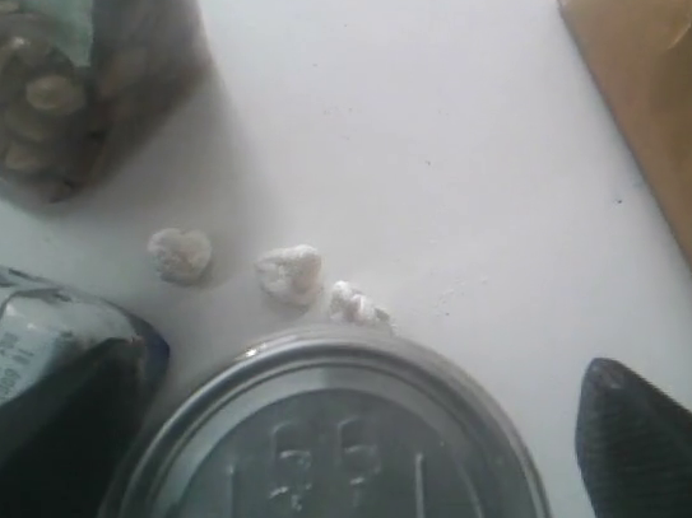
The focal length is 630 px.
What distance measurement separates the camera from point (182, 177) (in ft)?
0.779

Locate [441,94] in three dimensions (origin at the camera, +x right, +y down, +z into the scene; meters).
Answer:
(0.039, -0.067, 0.252)

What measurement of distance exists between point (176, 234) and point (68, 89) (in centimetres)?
5.7

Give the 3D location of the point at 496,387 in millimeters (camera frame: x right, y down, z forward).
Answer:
(55, 47, 231)

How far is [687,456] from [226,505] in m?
0.070

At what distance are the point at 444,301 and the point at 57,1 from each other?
0.160m

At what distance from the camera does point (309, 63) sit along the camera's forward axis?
0.821 feet

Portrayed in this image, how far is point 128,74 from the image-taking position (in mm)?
209

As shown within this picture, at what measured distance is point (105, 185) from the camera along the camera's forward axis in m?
0.235

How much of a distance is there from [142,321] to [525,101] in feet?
0.562

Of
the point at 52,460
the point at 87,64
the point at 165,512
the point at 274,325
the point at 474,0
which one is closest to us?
the point at 52,460

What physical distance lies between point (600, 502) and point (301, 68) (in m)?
0.198

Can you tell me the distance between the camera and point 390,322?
233 millimetres

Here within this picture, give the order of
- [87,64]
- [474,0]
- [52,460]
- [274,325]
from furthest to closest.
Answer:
1. [474,0]
2. [274,325]
3. [87,64]
4. [52,460]

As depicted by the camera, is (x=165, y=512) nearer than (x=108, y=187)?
Yes

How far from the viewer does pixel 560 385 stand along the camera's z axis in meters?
0.114

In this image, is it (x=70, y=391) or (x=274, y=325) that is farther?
(x=274, y=325)

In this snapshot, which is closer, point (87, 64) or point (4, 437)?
point (4, 437)

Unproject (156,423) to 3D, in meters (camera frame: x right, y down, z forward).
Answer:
(-0.031, 0.027, 0.107)

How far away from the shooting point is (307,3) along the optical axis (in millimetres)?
255

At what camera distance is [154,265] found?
0.227 meters

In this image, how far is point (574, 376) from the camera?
0.107 meters

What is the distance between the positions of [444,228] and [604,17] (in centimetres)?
10.1
